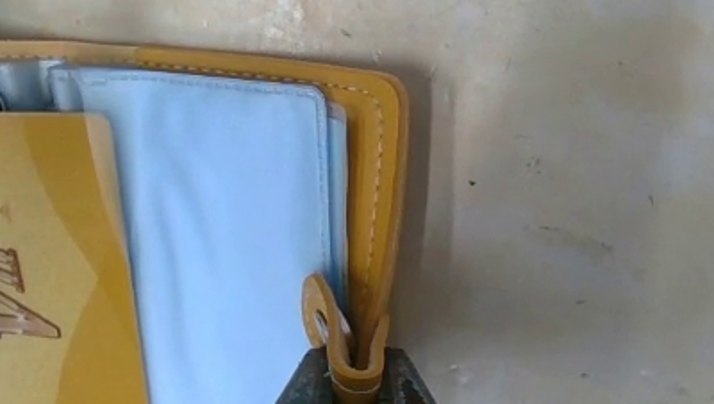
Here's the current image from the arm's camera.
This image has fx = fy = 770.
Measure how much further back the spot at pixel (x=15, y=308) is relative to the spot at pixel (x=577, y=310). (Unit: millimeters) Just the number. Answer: 33
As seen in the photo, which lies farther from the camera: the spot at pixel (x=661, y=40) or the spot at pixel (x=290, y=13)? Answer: spot at pixel (x=290, y=13)
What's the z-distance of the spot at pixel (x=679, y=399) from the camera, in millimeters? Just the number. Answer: 132
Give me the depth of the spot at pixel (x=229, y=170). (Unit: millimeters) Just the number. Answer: 145
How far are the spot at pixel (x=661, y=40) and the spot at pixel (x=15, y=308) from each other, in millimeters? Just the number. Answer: 138
